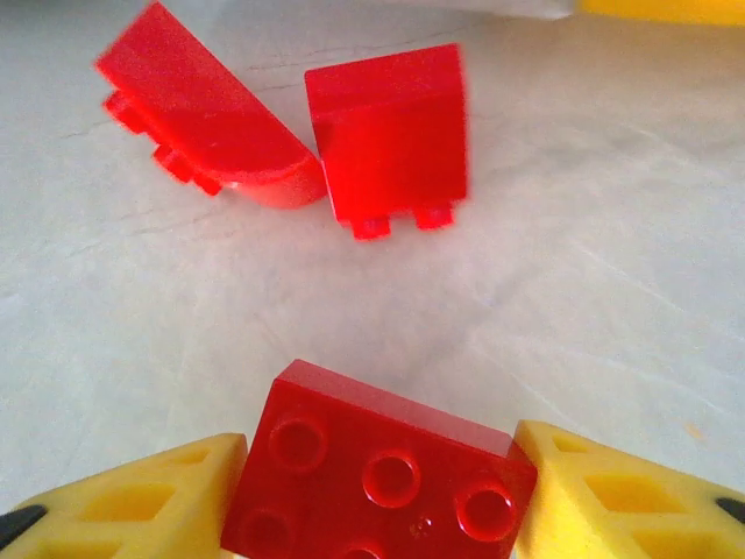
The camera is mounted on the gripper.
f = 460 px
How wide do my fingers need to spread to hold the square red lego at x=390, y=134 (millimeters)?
Around 31 millimeters across.
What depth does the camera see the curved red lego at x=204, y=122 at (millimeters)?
Its depth is about 92 millimeters.
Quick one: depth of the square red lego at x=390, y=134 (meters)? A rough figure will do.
Maybe 0.09 meters.
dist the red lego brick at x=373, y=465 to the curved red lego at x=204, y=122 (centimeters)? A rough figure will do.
Best guess: 7 centimeters.
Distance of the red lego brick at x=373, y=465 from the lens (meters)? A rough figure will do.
About 0.07 meters from the camera.
